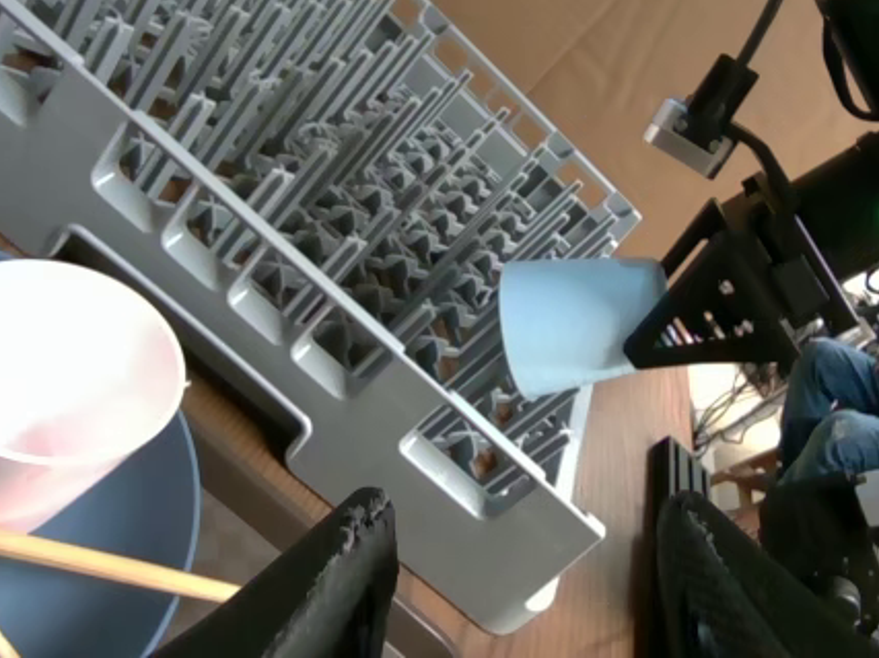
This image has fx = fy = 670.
Operator: Report the horizontal and vertical correction that brings the gripper in line with the plate near [64, 613]. Use a full sentence.
Robot: Depth aside, aligning with the plate near [64, 613] needs a move of 16.2 cm to the left and 13.4 cm down.
Operator: Give me the depth of the cup near [42, 371]. Use a full sentence.
Robot: The distance between the camera and the cup near [42, 371] comes out to 23.0 cm.
Operator: Tell me the sideways distance I'd have to cover to line up with the cup near [42, 371]. Use a full sentence.
Robot: For the fingers to line up with the cup near [42, 371], the hand should shift 16.8 cm to the left.
Operator: By how much should the gripper move forward to bring its tips level with the plate near [64, 613]? Use a full sentence.
Robot: Measured along the approach axis, the fingertips are short of the plate near [64, 613] by 8.7 cm.
